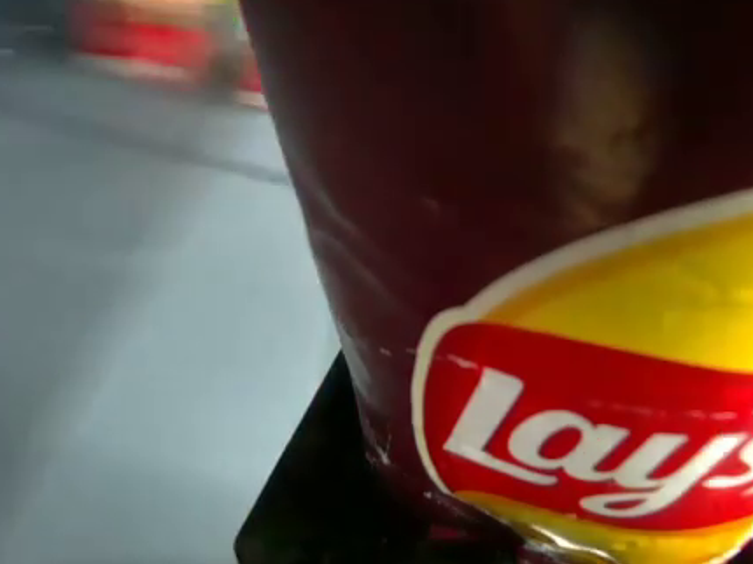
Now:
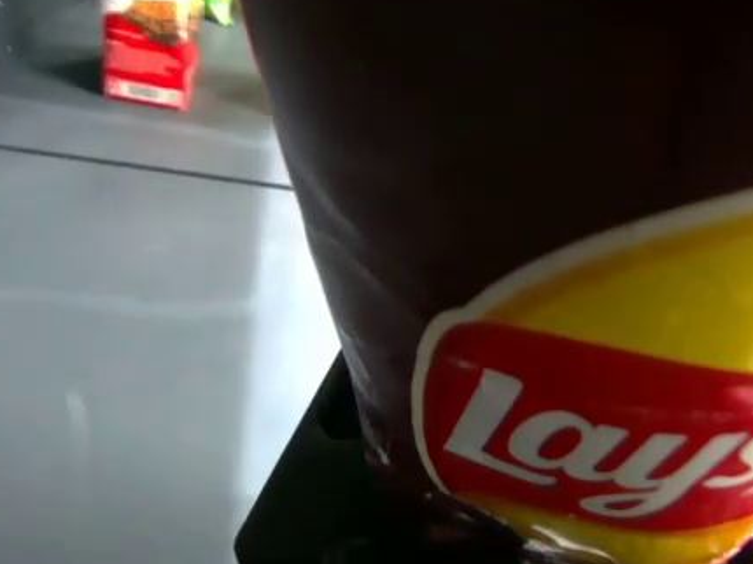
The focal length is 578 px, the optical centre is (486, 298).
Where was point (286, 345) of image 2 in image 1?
[173, 301]
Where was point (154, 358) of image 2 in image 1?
[59, 292]
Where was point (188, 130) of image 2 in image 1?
[177, 107]
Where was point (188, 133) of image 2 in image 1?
[170, 111]
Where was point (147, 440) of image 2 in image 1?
[25, 354]
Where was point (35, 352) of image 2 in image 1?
out of view
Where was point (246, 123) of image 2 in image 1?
[226, 107]
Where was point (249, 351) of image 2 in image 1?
[140, 300]
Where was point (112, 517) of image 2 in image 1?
out of view
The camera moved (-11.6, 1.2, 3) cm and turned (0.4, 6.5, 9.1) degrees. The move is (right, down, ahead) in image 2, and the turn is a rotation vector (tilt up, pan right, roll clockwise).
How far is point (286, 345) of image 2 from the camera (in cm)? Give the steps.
Same point in image 1: (173, 301)
Lens distortion: small
Corrected for the turn = (173, 301) rotated by (-0.4, -6.5, -9.1) degrees = (88, 364)
Shift in x = 88 - 286 = -198 px
Pixels from centre = 88 - 486 = -398 px
Depth = (focal length * move right - pixels from centre * move ahead) / shift = (578 * (-11.6) - (-398) * 3) / (-198) = (-6704.8 - (-1194)) / (-198) = -5510.8 / (-198) = 27.8 cm
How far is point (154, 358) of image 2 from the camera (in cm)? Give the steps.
Same point in image 1: (59, 292)
Lens distortion: small
Corrected for the turn = (59, 292) rotated by (-0.4, -6.5, -9.1) degrees = (-47, 375)
Shift in x = -47 - 154 = -201 px
Pixels from centre = -47 - 486 = -533 px
Depth = (focal length * move right - pixels from centre * move ahead) / shift = (578 * (-11.6) - (-533) * 3) / (-201) = (-6704.8 - (-1599)) / (-201) = -5105.8 / (-201) = 25.4 cm
